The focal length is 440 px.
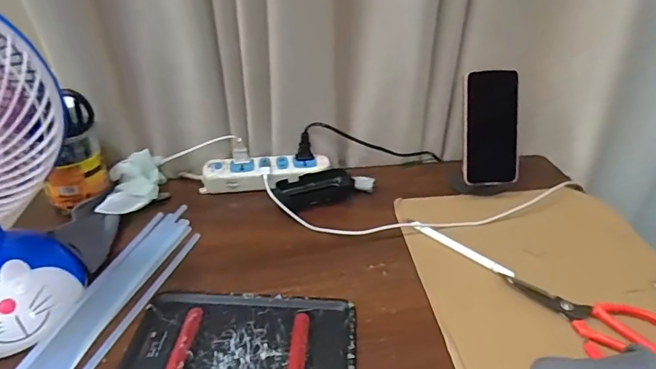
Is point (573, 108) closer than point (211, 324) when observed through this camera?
No

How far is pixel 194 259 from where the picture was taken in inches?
20.50

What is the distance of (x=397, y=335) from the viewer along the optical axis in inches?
17.40

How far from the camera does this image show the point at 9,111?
32.7 centimetres

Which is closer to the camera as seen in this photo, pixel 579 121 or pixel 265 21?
pixel 265 21

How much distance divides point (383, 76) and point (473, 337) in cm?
37.2

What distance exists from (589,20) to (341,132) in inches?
14.02

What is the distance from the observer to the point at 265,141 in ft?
2.215

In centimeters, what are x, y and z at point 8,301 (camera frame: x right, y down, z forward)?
(-29.9, 11.0, 40.6)

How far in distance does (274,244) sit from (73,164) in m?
0.287

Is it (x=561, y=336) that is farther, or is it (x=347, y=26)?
(x=347, y=26)

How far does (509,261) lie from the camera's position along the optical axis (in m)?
0.523

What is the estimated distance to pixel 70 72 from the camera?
1.890 ft

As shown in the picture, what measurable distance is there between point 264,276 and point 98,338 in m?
0.177

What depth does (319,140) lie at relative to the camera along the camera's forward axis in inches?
26.74

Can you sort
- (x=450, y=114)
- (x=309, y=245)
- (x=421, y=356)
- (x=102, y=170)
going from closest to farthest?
(x=421, y=356), (x=309, y=245), (x=102, y=170), (x=450, y=114)

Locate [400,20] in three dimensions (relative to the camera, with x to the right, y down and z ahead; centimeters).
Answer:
(9.5, -21.5, 58.3)

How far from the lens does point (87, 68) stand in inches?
22.79

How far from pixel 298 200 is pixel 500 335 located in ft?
1.011

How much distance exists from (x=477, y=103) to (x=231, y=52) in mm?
335

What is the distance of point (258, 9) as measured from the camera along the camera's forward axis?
0.545 metres

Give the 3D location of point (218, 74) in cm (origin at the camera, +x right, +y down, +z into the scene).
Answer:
(-14.8, -14.8, 59.6)

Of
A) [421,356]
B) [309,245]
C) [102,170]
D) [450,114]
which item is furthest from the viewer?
[450,114]
